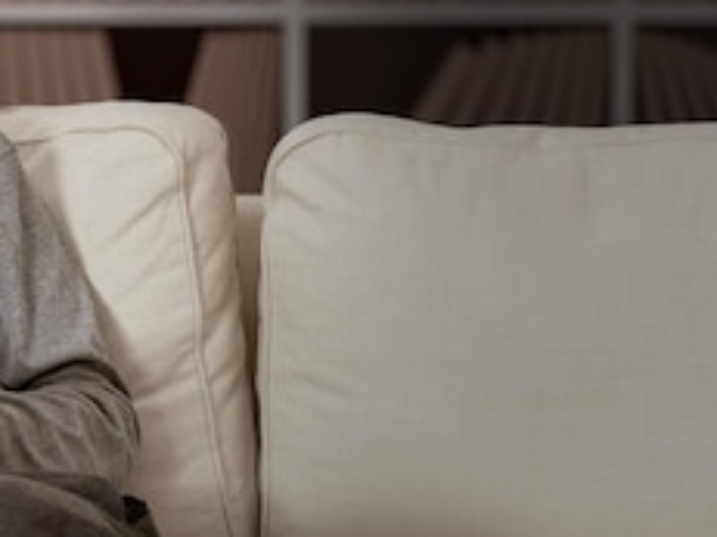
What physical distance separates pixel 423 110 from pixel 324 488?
6.96 ft

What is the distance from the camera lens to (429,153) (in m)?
2.40

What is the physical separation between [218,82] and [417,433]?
2.09 m

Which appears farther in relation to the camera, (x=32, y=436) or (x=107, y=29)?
(x=107, y=29)

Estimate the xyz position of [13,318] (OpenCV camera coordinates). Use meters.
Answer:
(-0.28, 0.04, 2.25)

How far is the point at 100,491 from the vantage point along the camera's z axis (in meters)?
2.04

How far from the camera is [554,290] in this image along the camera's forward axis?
92.9 inches

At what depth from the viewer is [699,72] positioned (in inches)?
173

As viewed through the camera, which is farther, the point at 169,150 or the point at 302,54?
the point at 302,54

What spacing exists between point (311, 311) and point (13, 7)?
6.70 feet

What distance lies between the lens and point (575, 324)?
2.35 metres

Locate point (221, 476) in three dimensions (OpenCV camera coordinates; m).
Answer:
(-0.12, 0.18, 2.39)

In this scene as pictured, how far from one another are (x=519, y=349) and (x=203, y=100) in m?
2.09

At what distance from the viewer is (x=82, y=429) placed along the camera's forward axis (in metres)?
2.17

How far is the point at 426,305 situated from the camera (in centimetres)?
235

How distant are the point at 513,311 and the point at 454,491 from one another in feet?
0.53

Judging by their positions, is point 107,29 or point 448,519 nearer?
point 448,519

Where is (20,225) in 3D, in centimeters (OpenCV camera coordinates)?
(-28, -4, 228)

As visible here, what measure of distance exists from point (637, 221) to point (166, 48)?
224 cm

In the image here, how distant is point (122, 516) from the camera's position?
2063 mm

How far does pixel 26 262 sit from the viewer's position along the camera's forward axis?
7.47 ft
